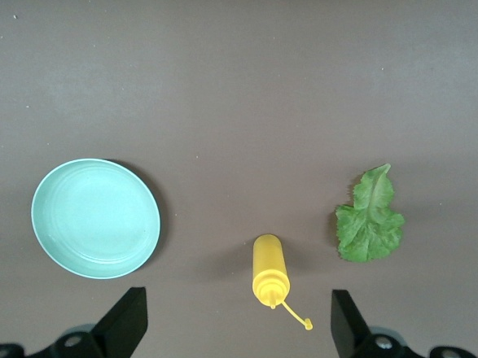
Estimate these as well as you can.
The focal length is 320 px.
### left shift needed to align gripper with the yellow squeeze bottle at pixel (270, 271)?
no

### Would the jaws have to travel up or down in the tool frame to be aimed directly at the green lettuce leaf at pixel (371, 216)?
down

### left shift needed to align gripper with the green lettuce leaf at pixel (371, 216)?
no

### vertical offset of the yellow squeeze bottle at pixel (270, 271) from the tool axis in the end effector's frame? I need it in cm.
7.7 down

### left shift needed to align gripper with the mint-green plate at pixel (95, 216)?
yes

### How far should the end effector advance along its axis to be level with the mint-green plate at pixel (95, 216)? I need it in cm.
34.7

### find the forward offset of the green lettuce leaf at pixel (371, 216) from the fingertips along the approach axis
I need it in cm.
34.4

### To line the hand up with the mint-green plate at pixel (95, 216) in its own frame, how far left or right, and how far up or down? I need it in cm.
25.7 left, 3.7 down

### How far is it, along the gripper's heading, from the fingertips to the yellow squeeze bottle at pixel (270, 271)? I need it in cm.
22.0

